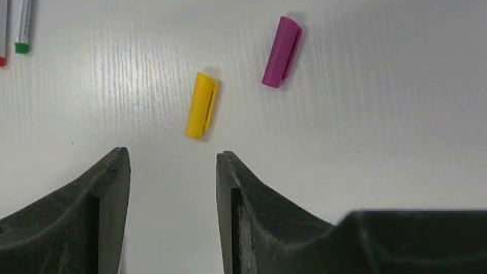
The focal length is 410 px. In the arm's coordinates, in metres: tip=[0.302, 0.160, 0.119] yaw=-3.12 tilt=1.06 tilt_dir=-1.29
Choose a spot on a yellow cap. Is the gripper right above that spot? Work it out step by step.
Yellow cap: pixel (205, 93)
Where the gripper would land: (258, 156)
Offset right in the picture ≈ -0.032 m
Offset up in the picture ≈ 0.040 m
Picture right, in the arm's axes = (cos(yaw), sin(yaw)) = (cos(-3.12), sin(-3.12)) = (-1.000, -0.022)
Picture up, in the arm's axes = (-sin(yaw), cos(yaw)) = (0.022, -1.000)
Move = offset right × picture right + offset up × picture up = -0.032 × (-1.000, -0.022) + 0.040 × (0.022, -1.000) = (0.033, -0.039) m
Target = tip + move = (0.302, 0.160) + (0.033, -0.039) = (0.335, 0.121) m
Length of the move = √(0.033² + (-0.039)²) = 0.051 m
Lined up (within 0.02 m)? 0.051 ≥ 0.02, so no
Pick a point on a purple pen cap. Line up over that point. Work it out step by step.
Purple pen cap: pixel (287, 36)
Where the gripper would land: (258, 156)
Offset right in the picture ≈ 0.021 m
Offset up in the picture ≈ 0.071 m
Picture right, in the arm's axes = (cos(yaw), sin(yaw)) = (cos(-3.12), sin(-3.12)) = (-1.000, -0.022)
Picture up, in the arm's axes = (-sin(yaw), cos(yaw)) = (0.022, -1.000)
Move = offset right × picture right + offset up × picture up = 0.021 × (-1.000, -0.022) + 0.071 × (0.022, -1.000) = (-0.019, -0.071) m
Target = tip + move = (0.302, 0.160) + (-0.019, -0.071) = (0.283, 0.089) m
Length of the move = √((-0.019)² + (-0.071)²) = 0.073 m
Already lined up (within 0.02 m)? 0.073 ≥ 0.02, so no
